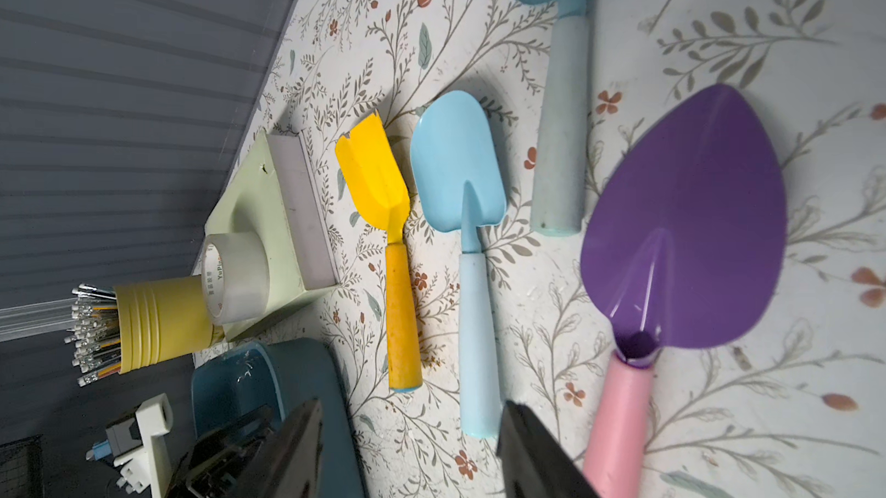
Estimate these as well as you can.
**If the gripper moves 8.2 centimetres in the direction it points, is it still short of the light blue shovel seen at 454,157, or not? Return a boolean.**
true

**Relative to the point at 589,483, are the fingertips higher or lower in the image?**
In the image, the fingertips appear higher than the point at 589,483.

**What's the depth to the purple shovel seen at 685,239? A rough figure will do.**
The purple shovel seen at 685,239 sits about 15 centimetres away.

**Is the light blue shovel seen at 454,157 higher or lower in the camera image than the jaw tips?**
The light blue shovel seen at 454,157 is higher in the camera image.

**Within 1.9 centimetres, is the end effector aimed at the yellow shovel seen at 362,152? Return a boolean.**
false

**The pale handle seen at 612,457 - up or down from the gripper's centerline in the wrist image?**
It has to go down to point at the pale handle seen at 612,457.

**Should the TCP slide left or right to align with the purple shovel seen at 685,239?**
Right, judging by the image.

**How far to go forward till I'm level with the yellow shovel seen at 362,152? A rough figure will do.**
24 centimetres ahead.

